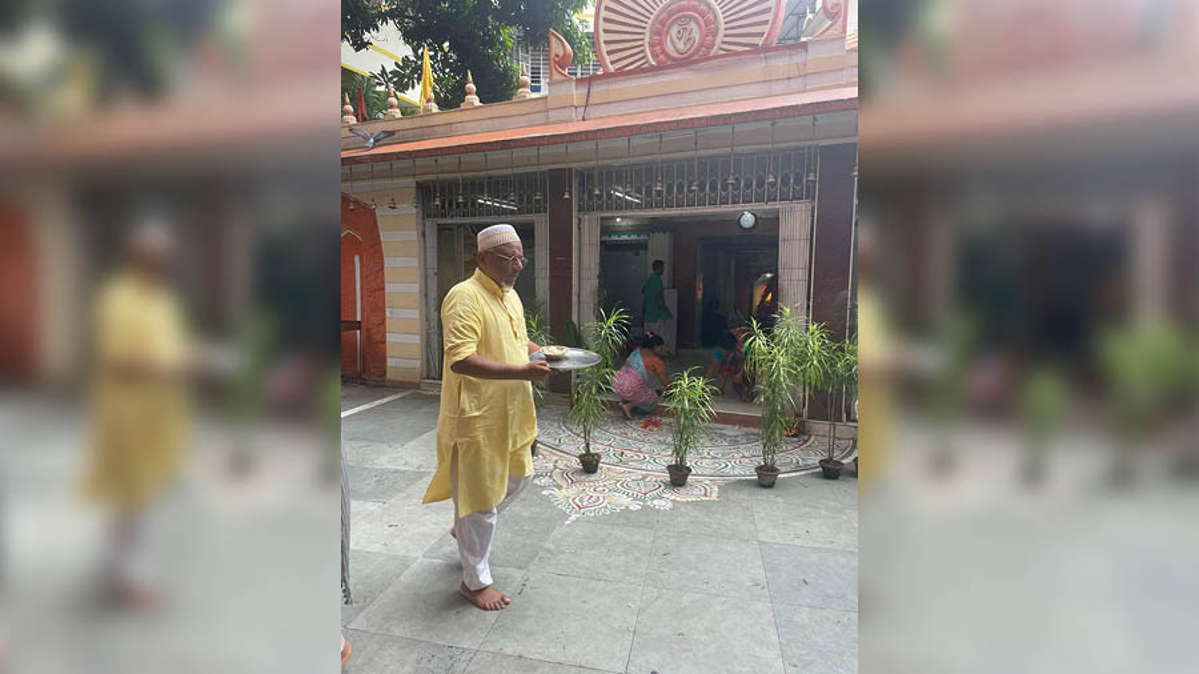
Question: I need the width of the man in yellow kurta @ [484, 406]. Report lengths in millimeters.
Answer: The man in yellow kurta @ [484, 406]: about 480 mm.

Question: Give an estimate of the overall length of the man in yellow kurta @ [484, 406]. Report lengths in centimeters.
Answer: Roughly 194.2 cm at its longest.

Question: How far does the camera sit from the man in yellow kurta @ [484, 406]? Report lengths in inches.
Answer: It's 132.5 in away.

